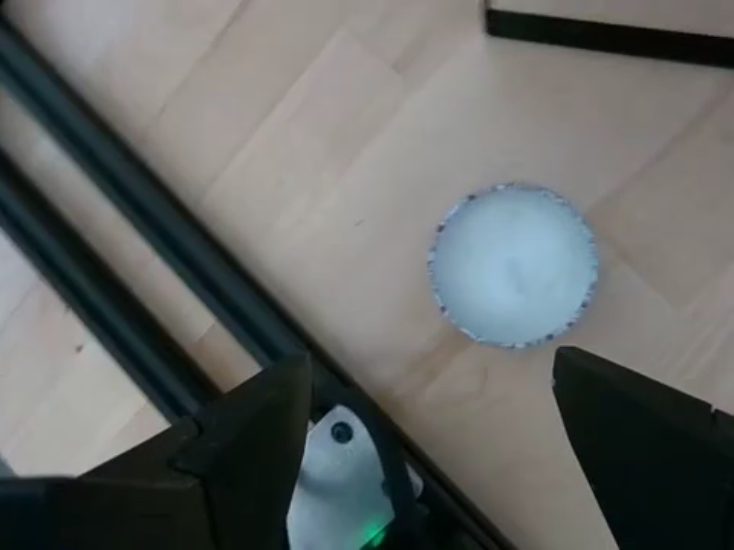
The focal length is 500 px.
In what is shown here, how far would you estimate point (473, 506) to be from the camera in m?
0.209

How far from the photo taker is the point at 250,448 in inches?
2.84

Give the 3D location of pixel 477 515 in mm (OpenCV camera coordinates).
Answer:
(47, 102, 207)

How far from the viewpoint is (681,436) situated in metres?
0.065

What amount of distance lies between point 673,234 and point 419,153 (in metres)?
0.105

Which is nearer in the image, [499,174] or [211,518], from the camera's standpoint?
[211,518]

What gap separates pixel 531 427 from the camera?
206mm

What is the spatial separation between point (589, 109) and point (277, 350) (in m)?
0.159

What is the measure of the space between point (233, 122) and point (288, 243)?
0.208ft

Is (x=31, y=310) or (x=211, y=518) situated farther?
(x=31, y=310)

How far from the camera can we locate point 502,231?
0.570ft

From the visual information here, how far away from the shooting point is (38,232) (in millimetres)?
246

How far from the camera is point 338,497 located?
0.629 feet

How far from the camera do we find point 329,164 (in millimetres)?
224

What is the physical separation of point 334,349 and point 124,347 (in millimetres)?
95

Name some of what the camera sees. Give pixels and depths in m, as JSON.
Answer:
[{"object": "round tealight candle", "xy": [513, 265], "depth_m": 0.173}]

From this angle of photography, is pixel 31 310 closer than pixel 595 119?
No

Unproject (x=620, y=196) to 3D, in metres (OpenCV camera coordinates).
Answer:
(0.099, -0.031, 0.191)
